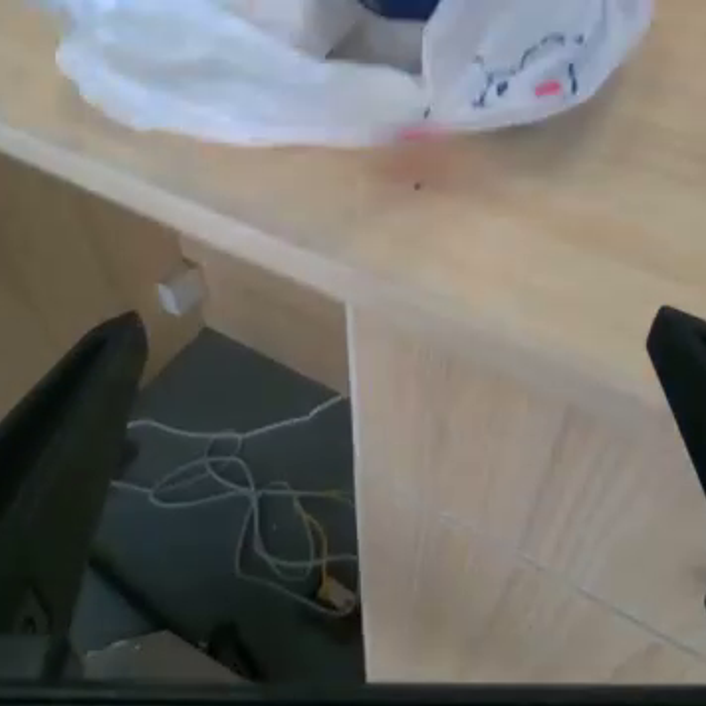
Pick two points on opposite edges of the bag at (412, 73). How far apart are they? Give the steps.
Physical size ≈ 24.0 cm
Edges: (64, 73), (611, 73)
Size in the image = 611 - 64 = 547 px
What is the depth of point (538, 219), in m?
0.257
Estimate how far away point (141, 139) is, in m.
0.300
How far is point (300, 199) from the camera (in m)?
0.271
